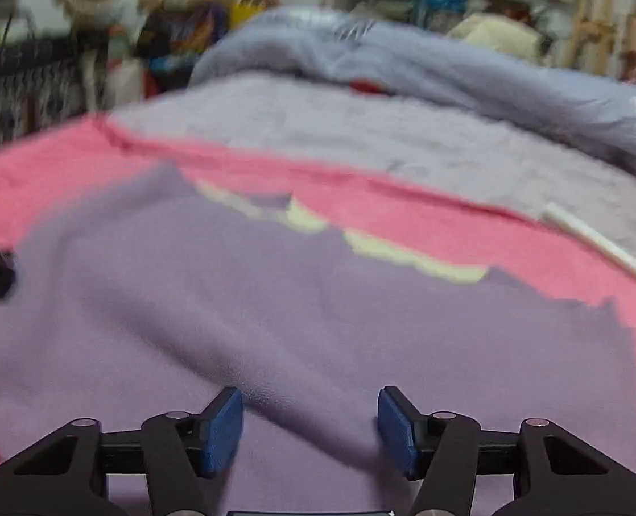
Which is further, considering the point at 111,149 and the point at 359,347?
the point at 111,149

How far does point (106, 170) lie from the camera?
389 mm

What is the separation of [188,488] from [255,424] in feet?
0.31

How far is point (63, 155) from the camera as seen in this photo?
1.324 feet

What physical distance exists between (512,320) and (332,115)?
51.3 centimetres

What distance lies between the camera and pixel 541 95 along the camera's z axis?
30.11 inches

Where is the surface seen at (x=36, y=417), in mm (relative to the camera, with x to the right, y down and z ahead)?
(-113, 61, 134)

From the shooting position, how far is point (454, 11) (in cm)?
238.6

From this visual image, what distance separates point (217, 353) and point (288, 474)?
0.193 feet

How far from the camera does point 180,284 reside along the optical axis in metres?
0.21

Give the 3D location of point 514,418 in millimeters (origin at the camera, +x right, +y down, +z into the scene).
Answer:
(84, 66, 158)

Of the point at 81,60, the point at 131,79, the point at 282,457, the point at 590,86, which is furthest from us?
the point at 131,79

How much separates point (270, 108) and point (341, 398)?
23.19 inches

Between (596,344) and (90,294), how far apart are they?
0.903 feet

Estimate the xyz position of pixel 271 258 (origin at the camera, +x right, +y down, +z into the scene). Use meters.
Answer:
(-0.028, 0.000, 0.256)

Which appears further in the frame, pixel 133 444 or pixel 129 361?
pixel 129 361

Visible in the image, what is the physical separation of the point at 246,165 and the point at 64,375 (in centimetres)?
30.4

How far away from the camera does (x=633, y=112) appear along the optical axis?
0.70 m

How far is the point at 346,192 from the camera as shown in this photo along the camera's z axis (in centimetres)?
39.2

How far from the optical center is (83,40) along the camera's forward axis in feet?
3.87

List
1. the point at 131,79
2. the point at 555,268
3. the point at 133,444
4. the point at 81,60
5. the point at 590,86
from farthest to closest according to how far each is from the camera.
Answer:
the point at 131,79
the point at 81,60
the point at 590,86
the point at 555,268
the point at 133,444

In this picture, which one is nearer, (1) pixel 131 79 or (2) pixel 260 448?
(2) pixel 260 448

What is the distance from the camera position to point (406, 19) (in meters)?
2.45
